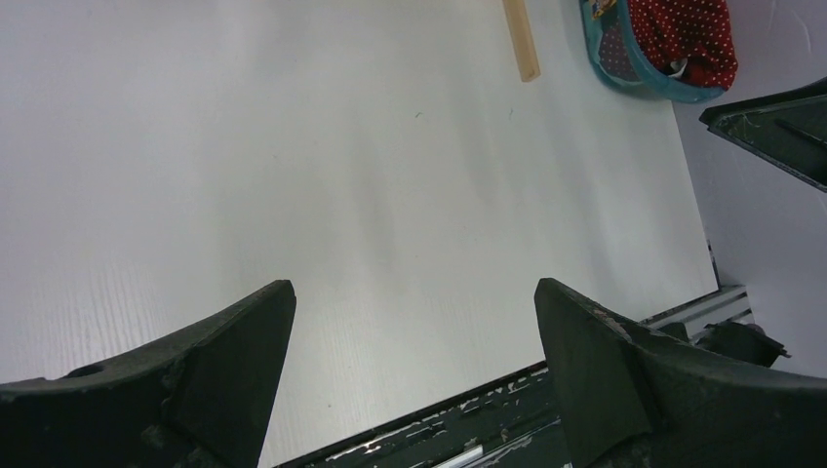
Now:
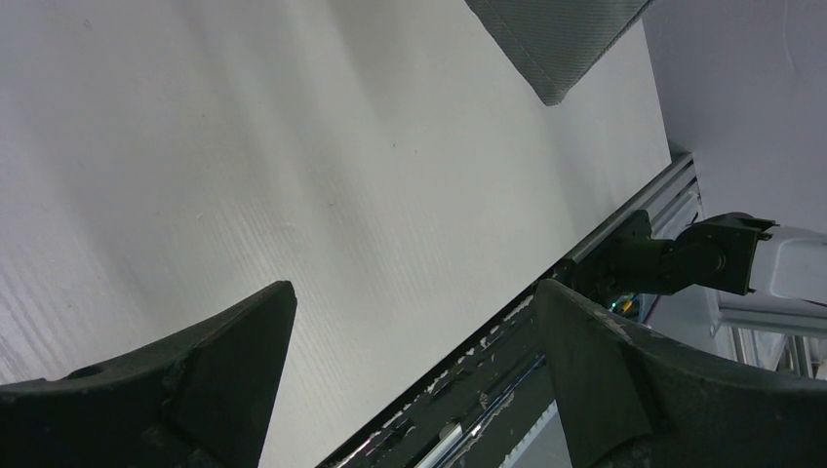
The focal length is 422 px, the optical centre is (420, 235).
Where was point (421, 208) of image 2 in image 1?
[477, 272]
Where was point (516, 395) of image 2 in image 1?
[533, 440]
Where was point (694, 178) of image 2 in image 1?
[748, 310]
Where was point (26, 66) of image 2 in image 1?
[288, 157]
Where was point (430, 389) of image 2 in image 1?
[462, 406]
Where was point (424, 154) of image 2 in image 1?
[485, 237]
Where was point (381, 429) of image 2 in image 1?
[421, 421]
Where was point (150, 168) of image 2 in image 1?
[325, 213]
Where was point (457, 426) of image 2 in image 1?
[479, 446]
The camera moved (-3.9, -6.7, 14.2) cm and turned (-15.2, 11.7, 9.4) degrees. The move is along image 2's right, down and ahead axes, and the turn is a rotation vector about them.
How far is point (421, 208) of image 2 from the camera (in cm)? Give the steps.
In image 1: (477, 272)
Lens distortion: small
Without the rotation = (477, 272) rotated by (15.2, -11.7, -9.4) degrees = (386, 157)
Disparity in y = 157 - 208 = -51 px
Pixels from centre = 157 - 235 = -78 px
Depth = (focal length * move down - pixels from centre * move ahead) / disparity = (422 * (-6.7) - (-78) * 14.2) / (-51) = (-2827.4 - (-1107.6)) / (-51) = -1719.8 / (-51) = 33.7 cm
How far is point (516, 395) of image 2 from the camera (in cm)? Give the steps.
In image 1: (533, 440)
Lens distortion: small
Without the rotation = (533, 440) rotated by (15.2, -11.7, -9.4) degrees = (458, 299)
Disparity in y = 299 - 395 = -96 px
Pixels from centre = 299 - 235 = 64 px
Depth = (focal length * move down - pixels from centre * move ahead) / disparity = (422 * (-6.7) - 64 * 14.2) / (-96) = (-2827.4 - 908.8) / (-96) = -3736.2 / (-96) = 38.9 cm
